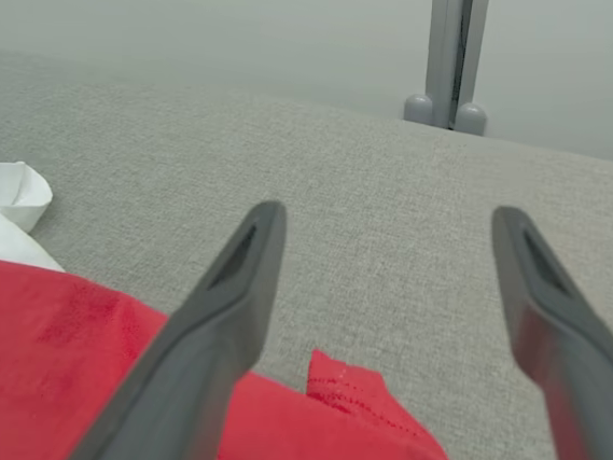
Camera-to-pixel (x=263, y=113) range in meters? Tell me briefly.
About 0.413 meters from the camera.

distance from pixel (x=135, y=2) to pixel (x=311, y=176) in meters? Tell me briefly.
Roughly 0.584 meters in a straight line.

What distance separates pixel (x=311, y=176) from the camera in meters? Tell me briefly.
I'd estimate 0.331 meters.

Find the distance between pixel (x=411, y=349) and the camera. Answer in meters. Tell me briefly.
0.228 meters from the camera.

How far off is pixel (x=464, y=74) from whoever took this picture in meters? Tell me briefly.
About 0.617 meters from the camera.

